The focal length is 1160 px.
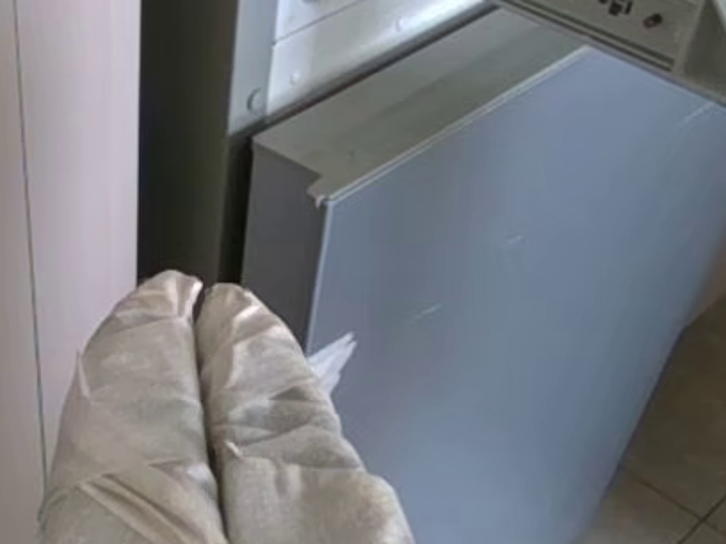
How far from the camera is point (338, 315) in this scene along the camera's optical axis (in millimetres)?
602

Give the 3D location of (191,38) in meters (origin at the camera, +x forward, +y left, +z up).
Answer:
(0.538, 0.079, 0.107)

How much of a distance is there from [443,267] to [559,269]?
17.9 cm

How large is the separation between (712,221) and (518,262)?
391mm

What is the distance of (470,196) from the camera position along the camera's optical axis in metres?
0.653

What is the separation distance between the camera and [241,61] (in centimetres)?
54.5

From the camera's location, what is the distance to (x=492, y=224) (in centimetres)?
69.7

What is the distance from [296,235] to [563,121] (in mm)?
206

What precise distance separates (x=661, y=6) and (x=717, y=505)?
3.814 feet

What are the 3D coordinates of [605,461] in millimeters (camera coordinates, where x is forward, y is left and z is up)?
(1305, -248, -203)

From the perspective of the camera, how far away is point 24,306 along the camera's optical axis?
535mm

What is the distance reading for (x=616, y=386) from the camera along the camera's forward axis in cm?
114.1

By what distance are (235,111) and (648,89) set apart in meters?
0.325

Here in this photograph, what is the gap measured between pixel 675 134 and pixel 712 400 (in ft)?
2.848

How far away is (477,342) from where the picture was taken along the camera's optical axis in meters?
0.784

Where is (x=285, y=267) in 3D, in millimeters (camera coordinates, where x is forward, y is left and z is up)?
(577, 39, 2)

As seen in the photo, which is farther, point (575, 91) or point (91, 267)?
point (575, 91)

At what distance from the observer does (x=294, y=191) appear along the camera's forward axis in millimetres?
554

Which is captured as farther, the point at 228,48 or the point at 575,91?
the point at 575,91

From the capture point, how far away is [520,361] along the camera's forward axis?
87.7 cm
